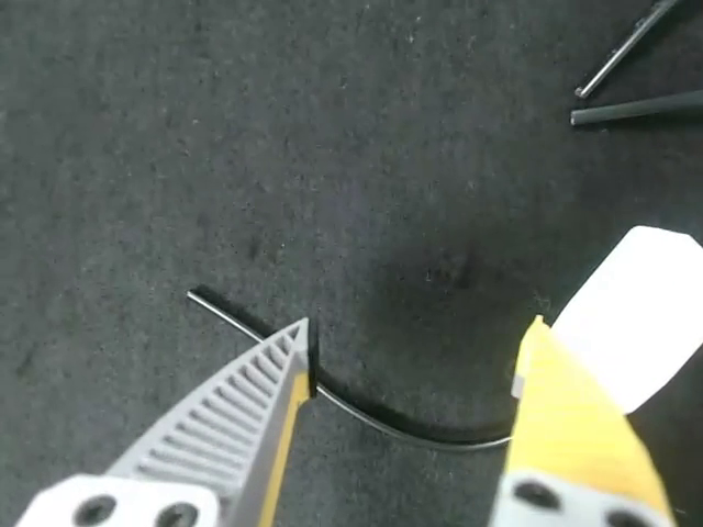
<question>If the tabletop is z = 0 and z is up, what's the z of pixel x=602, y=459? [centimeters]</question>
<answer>approximately 8.3 cm</answer>
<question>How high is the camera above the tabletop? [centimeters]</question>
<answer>approximately 15.7 cm</answer>
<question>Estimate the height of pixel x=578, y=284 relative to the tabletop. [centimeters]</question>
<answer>approximately 0.0 cm</answer>
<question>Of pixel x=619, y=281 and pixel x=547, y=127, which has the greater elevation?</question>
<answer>pixel x=619, y=281</answer>
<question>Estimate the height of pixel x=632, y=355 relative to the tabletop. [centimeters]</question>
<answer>approximately 3.7 cm</answer>
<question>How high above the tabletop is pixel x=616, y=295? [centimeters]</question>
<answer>approximately 2.5 cm</answer>
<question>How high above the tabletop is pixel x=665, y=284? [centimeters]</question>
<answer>approximately 3.5 cm</answer>
